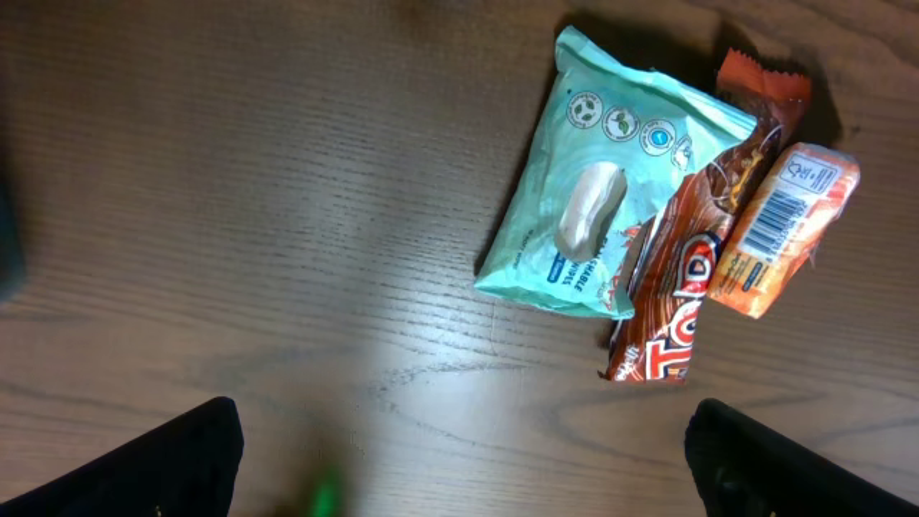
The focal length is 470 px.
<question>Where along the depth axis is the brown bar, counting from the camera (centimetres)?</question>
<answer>22.1 cm</answer>
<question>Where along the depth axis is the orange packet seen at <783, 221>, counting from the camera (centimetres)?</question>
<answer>20.4 cm</answer>
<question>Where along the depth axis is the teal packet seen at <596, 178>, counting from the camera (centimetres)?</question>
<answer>18.8 cm</answer>
